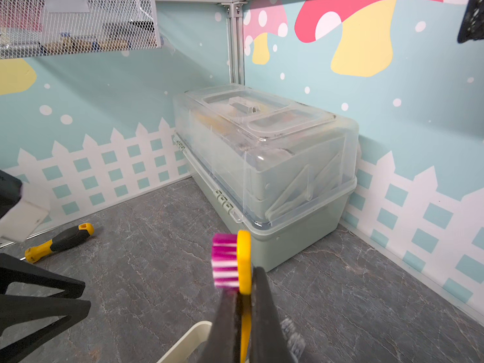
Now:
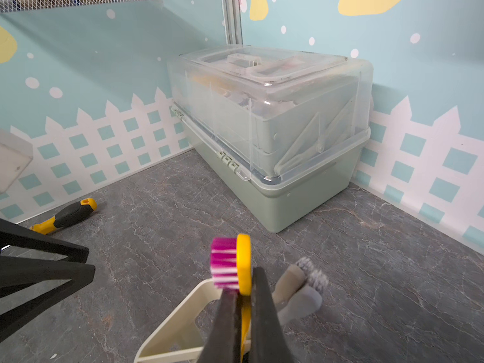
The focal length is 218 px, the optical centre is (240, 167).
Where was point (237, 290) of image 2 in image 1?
on the gripper
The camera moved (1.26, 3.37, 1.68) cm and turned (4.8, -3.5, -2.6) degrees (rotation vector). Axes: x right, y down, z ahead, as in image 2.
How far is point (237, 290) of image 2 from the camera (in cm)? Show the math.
In image 1: it moves with the camera, so can't triangulate
Depth ≈ 8.1 cm
